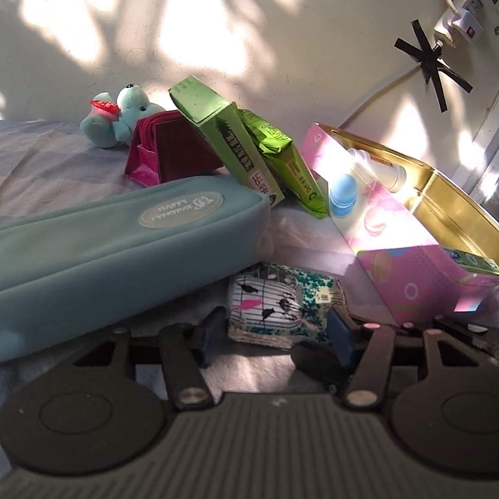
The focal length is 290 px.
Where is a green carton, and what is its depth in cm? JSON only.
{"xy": [214, 116], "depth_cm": 17.0}
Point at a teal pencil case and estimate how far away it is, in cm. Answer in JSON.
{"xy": [63, 274], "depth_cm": 9.7}
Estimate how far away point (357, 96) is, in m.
0.418
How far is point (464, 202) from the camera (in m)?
0.445
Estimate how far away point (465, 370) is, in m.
0.060
